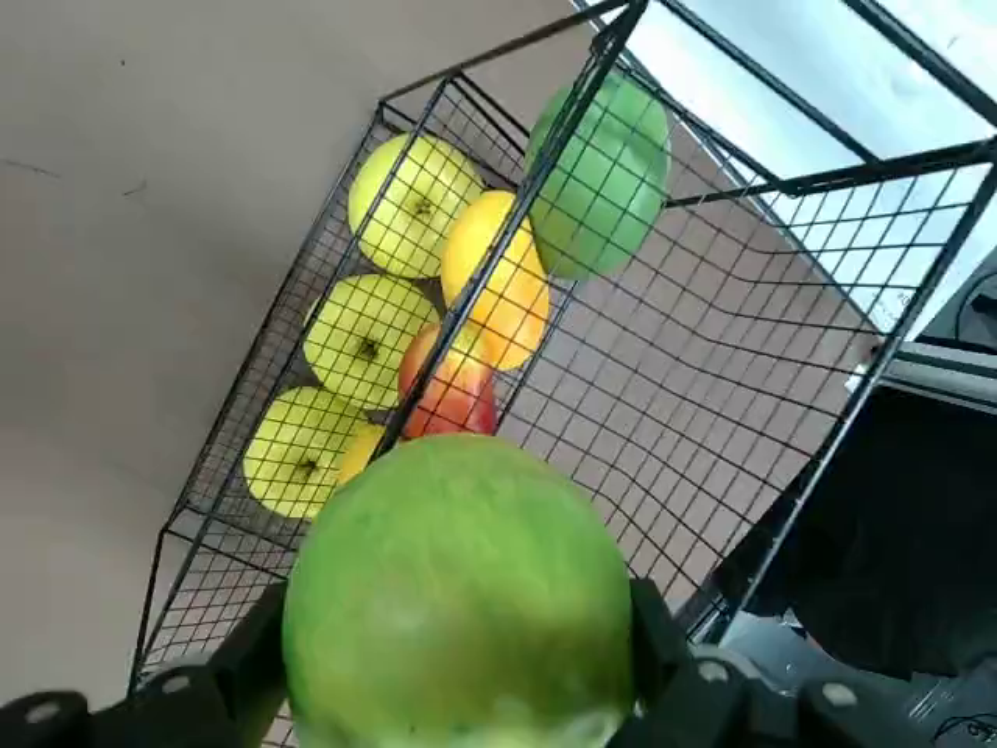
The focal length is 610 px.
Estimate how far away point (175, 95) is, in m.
0.495
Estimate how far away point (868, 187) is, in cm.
61.1
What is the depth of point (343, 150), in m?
0.527
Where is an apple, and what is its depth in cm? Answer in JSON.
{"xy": [461, 591], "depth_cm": 10.9}
